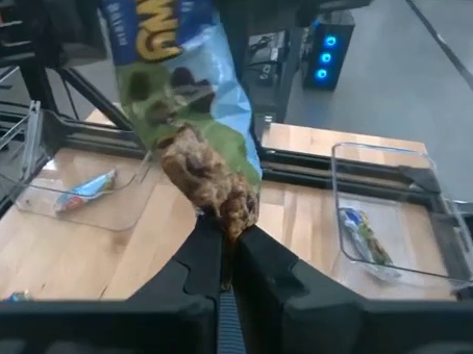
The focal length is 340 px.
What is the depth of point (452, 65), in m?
2.826
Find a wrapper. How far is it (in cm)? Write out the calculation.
Position in the image: (184, 99)
Edges: (137, 134), (246, 96)
Size in the image = √((246 - 137)² + (134 - 96)²) = 115 px
Actual size ≈ 3.6 cm
Depth = focal length × actual size / size in the image = 340 × 3.6 / 115 = 10.6 cm
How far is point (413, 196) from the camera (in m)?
0.582
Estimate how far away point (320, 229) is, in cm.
55.1
